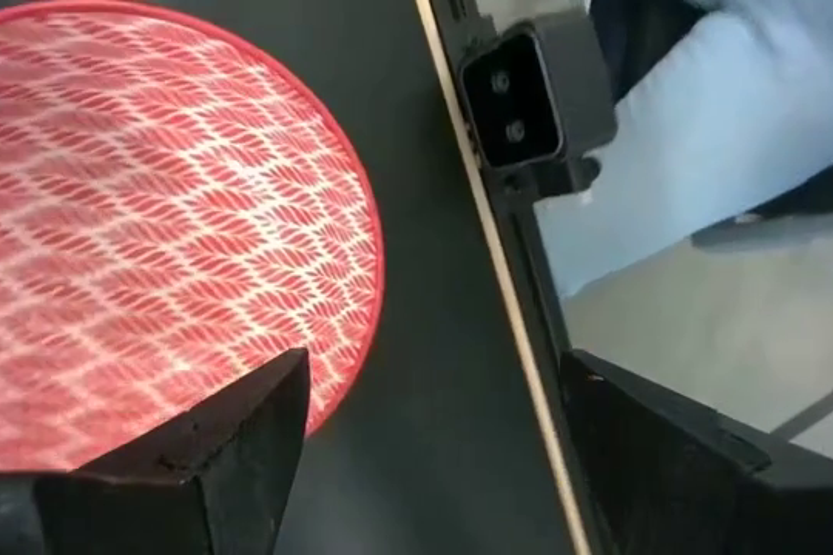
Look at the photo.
sideways offset the red patterned bowl at 138,225 vs gripper
Reply in plain English.
Should be 9.1 cm left.

how far till the fingertips are even with the red patterned bowl at 138,225
Reply in plain English.
5.8 cm from the fingertips.

Along the gripper's own up/down axis, how far is the red patterned bowl at 138,225 from the gripper's pointing line? Reply in plain English.
Around 1.8 cm up, I think.

